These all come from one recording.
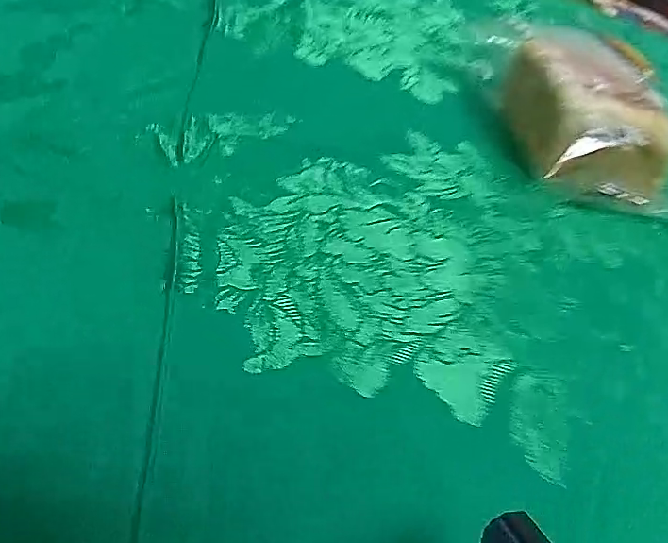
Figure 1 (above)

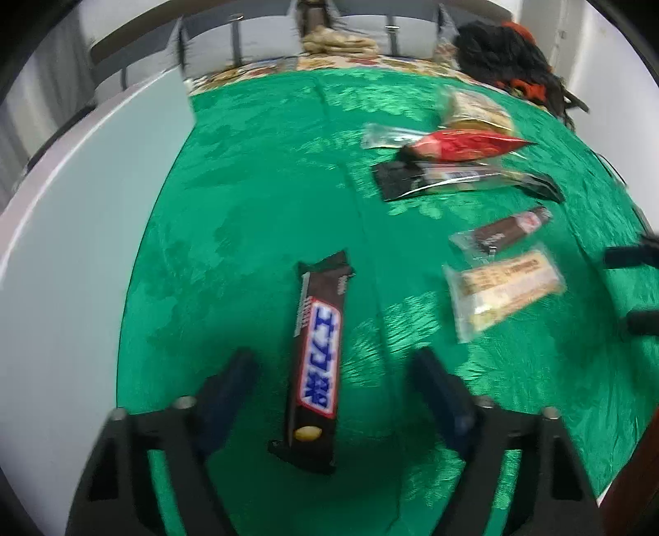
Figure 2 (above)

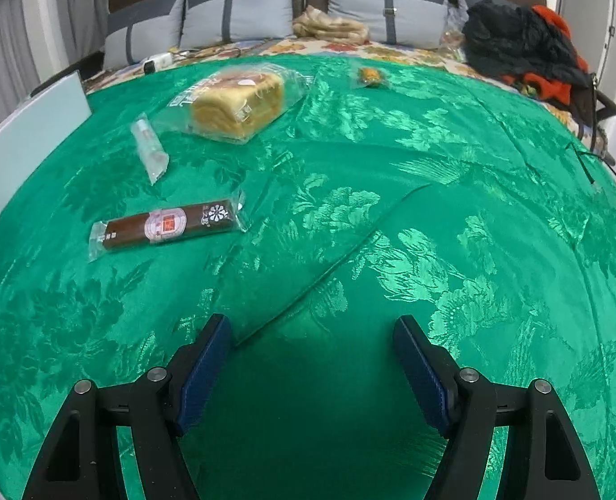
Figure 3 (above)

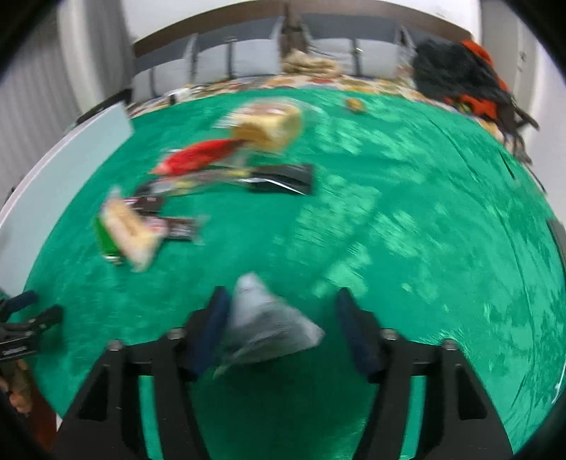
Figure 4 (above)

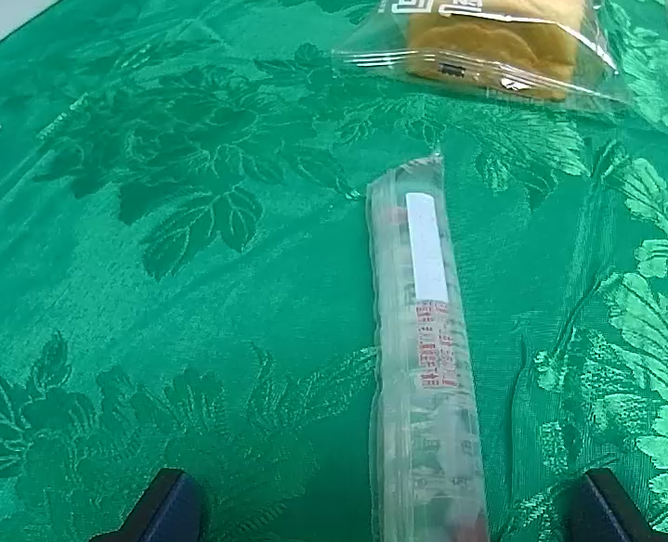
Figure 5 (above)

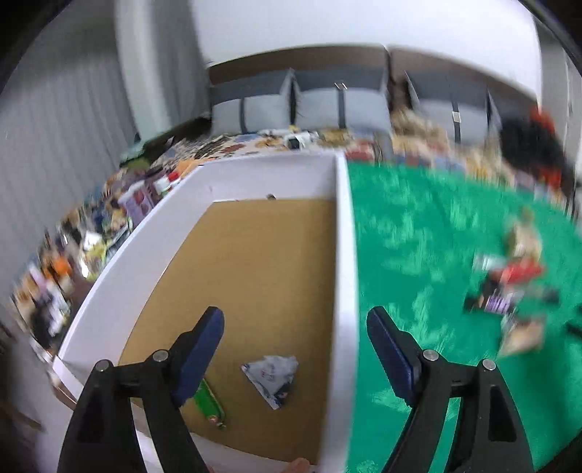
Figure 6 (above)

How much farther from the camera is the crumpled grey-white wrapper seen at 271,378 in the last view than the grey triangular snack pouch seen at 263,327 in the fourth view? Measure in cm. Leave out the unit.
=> 10.2
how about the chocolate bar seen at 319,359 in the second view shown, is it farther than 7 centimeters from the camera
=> yes
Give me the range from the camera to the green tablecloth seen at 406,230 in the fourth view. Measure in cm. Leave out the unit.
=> 16.4
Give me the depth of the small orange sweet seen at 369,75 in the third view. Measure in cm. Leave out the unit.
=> 31.0
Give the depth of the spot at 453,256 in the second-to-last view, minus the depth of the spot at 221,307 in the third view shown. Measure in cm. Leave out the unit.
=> 3.3
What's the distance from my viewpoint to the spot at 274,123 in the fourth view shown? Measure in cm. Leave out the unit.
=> 22.7
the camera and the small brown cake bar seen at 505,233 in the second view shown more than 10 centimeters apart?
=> yes
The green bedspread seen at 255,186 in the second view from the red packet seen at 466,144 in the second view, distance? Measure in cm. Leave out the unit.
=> 17.7
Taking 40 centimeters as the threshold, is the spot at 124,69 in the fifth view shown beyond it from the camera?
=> no
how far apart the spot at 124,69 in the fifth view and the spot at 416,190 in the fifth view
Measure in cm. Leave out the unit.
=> 18.7
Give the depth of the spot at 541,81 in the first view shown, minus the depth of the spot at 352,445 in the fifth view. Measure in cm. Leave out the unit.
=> 11.4
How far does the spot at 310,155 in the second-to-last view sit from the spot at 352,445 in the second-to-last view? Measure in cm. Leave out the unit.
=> 11.3
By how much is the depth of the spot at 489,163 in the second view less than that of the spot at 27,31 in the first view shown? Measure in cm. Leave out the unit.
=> 9.4
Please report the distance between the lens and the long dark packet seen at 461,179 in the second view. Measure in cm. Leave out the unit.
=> 17.1
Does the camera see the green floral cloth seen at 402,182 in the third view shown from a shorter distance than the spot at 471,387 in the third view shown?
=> no
